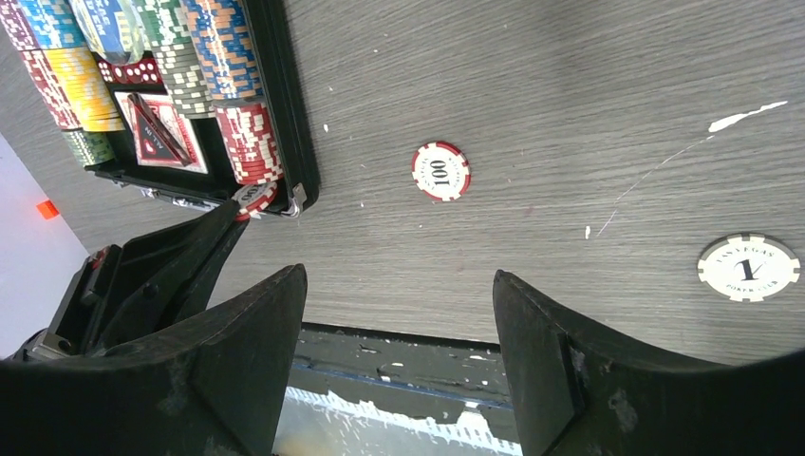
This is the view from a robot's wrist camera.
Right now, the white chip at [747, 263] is 7 inches from the gripper tips.
